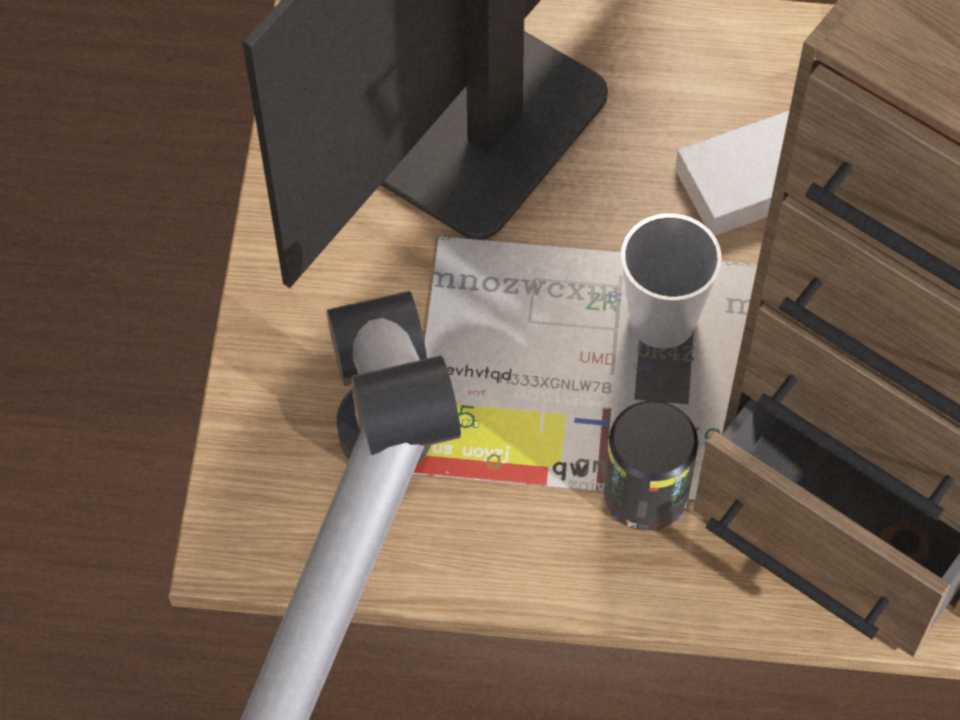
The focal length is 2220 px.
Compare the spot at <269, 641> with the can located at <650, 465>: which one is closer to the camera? can located at <650, 465>
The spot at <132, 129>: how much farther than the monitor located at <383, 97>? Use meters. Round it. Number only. 1.4
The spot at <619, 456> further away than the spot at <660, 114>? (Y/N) N
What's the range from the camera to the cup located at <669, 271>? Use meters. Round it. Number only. 2.0
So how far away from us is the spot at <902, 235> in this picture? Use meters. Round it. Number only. 1.5
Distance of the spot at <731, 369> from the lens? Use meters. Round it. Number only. 2.0
